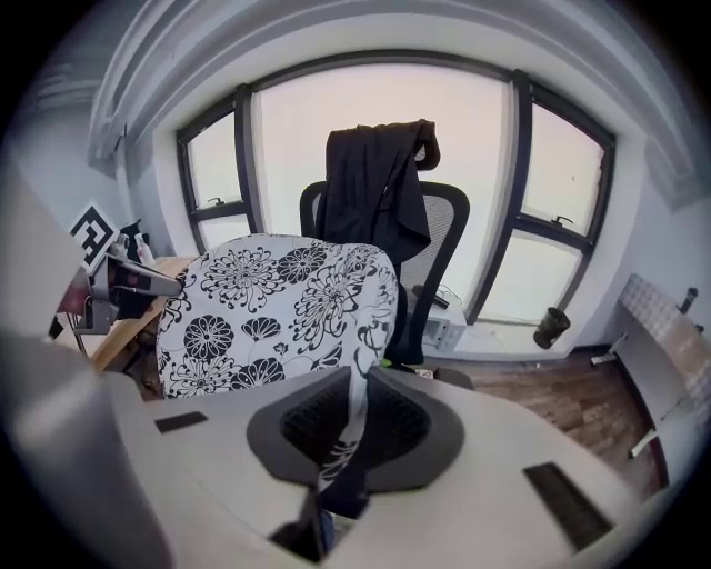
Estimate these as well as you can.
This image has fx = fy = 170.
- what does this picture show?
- A wide fisheye shot from a gripper at a piece of patterned fabric, with an office chair and big windows behind it.
- Less than 97 cm from the camera: is that where the dark jacket at <379, 178> is? Answer in JSON.
- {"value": true}
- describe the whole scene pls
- A fisheye view of a room with large frosted-looking windows and a wood-look floor. A mesh office chair with dark clothing draped over it stands in the middle, and in front of it is a white fabric with a black floral print, partly held at the dark gripper. There's a wooden table with some equipment on the left and a tilted table-like panel on the right.
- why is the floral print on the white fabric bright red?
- It isn't red, the floral print is black.
